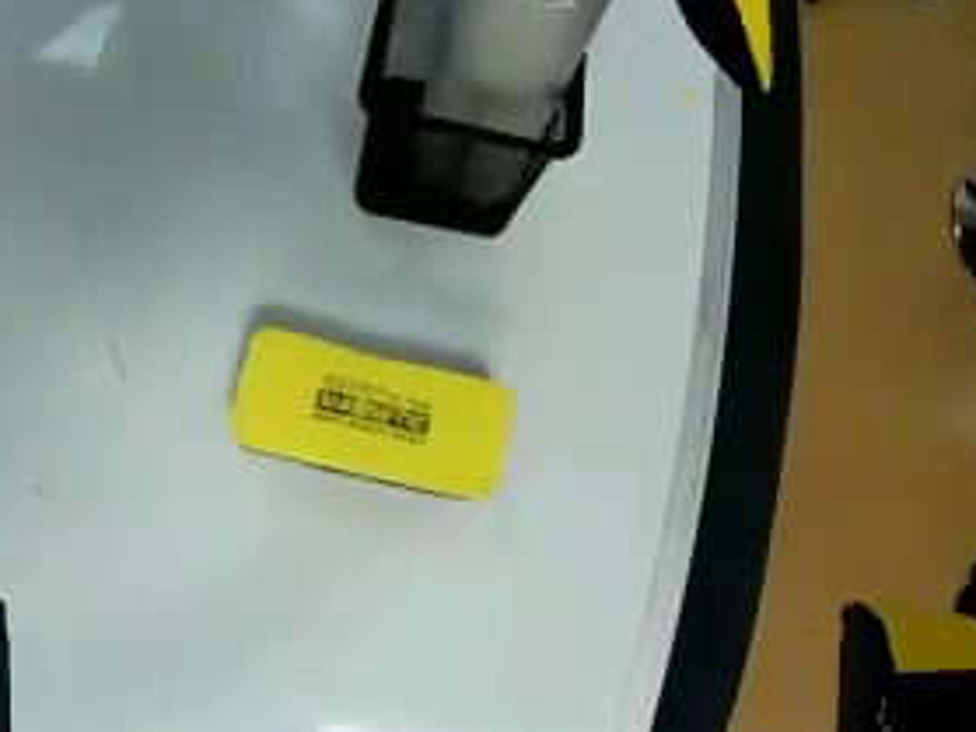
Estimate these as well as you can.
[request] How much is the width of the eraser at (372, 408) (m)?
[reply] To grasp the eraser at (372, 408), the gripper must open about 0.047 m.
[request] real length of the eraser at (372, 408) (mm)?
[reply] The physical length of the eraser at (372, 408) comes to roughly 111 mm.
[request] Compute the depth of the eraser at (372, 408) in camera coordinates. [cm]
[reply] The depth of the eraser at (372, 408) is 28.7 cm.
